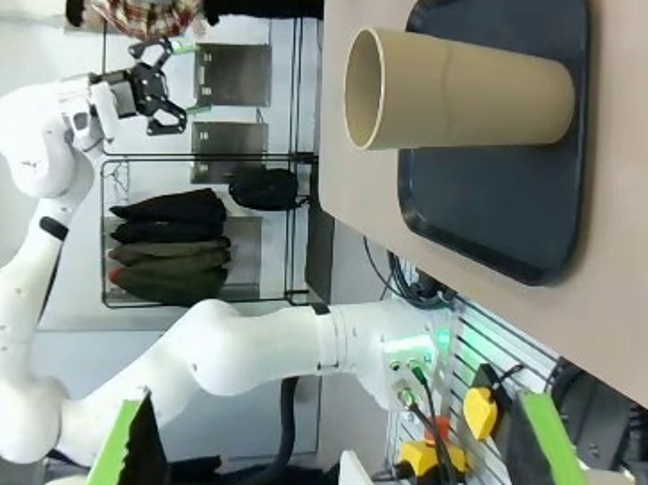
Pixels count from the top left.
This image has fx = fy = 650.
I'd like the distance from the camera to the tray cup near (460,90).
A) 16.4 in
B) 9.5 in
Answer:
A) 16.4 in
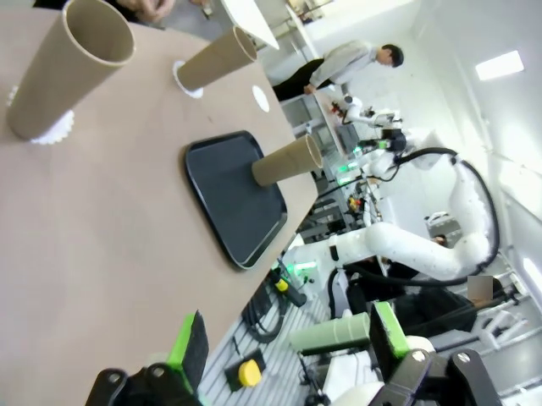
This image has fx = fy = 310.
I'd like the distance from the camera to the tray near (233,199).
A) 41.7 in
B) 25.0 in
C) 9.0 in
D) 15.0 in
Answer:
B) 25.0 in
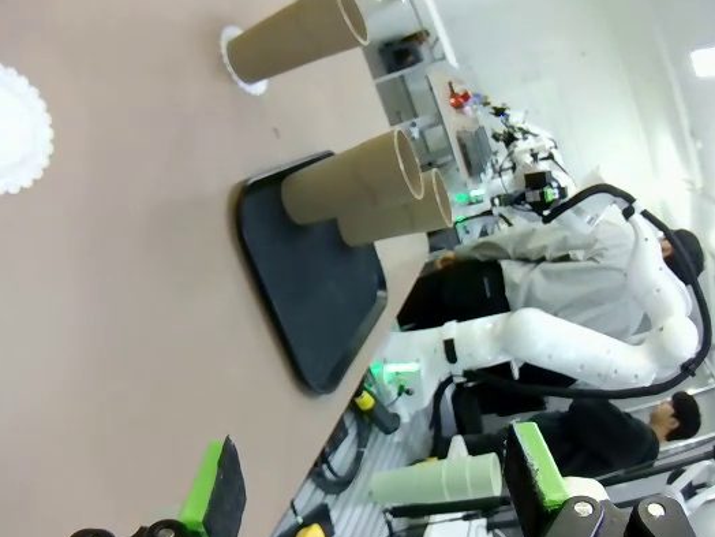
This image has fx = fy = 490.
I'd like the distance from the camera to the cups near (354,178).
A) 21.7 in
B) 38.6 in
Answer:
A) 21.7 in
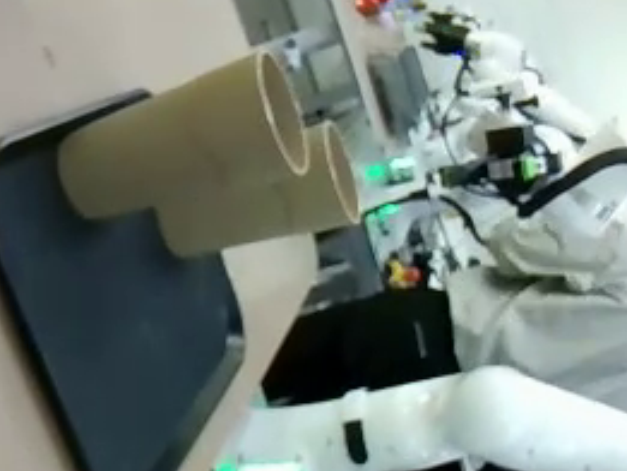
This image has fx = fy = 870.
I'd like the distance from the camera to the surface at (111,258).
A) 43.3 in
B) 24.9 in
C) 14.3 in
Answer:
B) 24.9 in
